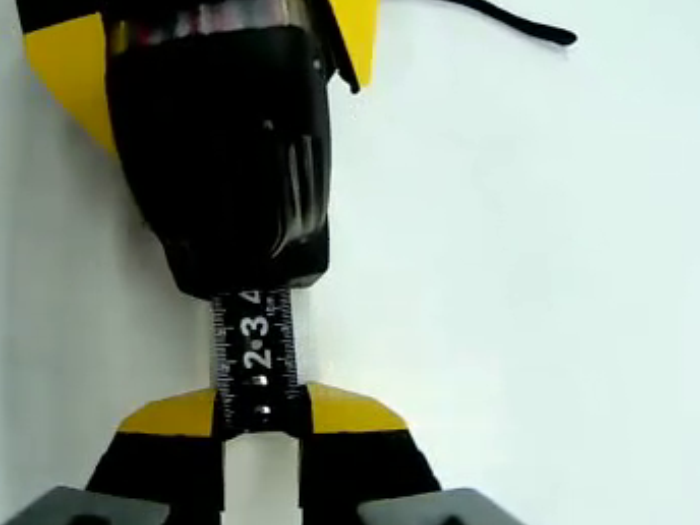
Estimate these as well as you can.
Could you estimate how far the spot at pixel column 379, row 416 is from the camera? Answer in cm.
about 9.5 centimeters
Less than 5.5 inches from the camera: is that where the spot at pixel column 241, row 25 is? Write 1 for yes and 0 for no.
1
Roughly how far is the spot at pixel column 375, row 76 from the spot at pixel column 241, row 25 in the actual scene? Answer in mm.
about 103 millimeters
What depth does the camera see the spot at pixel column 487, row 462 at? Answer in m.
about 0.138 meters
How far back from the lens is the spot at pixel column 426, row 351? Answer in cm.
about 14.2 centimeters
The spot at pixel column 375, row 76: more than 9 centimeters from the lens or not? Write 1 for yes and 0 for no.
1
